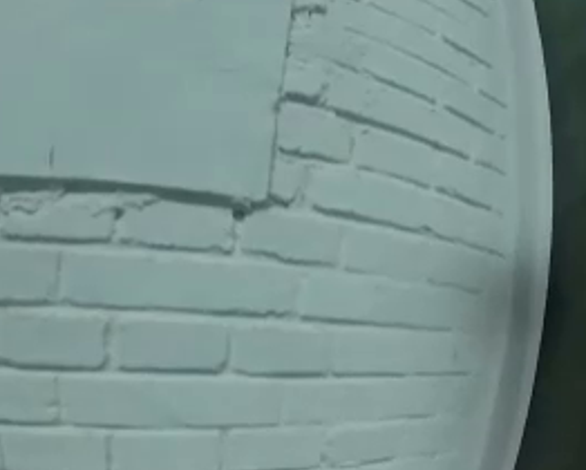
Is the separation between the spot at x=79, y=401 and the camera under 0.4 m? True or false?
true

Is the separation between the spot at x=298, y=68 and the camera under 0.2 m? True or false?
false

Is the separation between the spot at x=240, y=137 and the camera under 0.5 m? True or false?
true

Is the separation between the spot at x=99, y=325 and the camera under 0.17 m? True or false?
false

Is the separation between the spot at x=7, y=195 and the camera under 0.5 m? True or false?
true

